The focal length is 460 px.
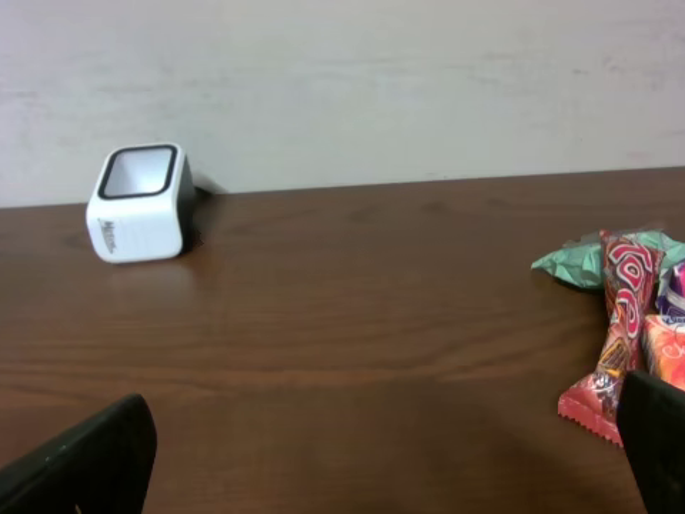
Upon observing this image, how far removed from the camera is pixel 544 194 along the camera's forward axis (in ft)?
1.790

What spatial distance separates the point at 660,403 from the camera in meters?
0.078

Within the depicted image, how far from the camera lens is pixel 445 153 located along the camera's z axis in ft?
1.865

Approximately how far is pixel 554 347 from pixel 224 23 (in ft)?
1.485

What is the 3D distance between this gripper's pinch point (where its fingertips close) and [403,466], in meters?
0.191

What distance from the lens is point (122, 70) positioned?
0.523 metres

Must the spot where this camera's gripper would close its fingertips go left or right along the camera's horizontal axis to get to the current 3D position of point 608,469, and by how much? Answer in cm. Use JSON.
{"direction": "right", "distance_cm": 14.3}

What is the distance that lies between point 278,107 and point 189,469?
400 mm

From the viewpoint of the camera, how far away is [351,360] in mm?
338

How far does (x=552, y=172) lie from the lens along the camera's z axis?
58.1 centimetres

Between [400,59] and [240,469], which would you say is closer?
[240,469]

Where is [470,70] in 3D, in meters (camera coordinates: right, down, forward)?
(0.146, -0.212, 0.518)

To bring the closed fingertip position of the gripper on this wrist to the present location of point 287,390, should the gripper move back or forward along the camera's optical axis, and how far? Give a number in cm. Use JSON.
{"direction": "forward", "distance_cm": 22.5}

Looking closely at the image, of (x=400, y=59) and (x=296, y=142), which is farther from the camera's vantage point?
(x=296, y=142)

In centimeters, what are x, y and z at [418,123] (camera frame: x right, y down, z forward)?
(9.2, -16.0, 54.9)

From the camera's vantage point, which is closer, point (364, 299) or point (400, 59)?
point (364, 299)

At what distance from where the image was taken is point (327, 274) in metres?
0.435

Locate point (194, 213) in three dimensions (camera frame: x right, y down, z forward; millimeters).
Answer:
(-175, -52, 564)

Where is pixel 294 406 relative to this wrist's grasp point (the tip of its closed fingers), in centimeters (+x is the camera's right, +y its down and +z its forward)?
(-3.7, 6.3, 21.2)

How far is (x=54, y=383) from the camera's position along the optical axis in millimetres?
342

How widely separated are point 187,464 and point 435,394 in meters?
0.158

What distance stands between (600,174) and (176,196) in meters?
0.516

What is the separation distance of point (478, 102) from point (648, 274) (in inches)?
11.61

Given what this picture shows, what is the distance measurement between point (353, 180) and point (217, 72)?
0.199 meters

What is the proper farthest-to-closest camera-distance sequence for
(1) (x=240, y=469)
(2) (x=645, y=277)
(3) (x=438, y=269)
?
(3) (x=438, y=269) > (2) (x=645, y=277) > (1) (x=240, y=469)

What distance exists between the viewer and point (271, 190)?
60.1 cm

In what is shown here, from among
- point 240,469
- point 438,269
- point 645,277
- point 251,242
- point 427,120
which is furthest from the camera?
point 427,120
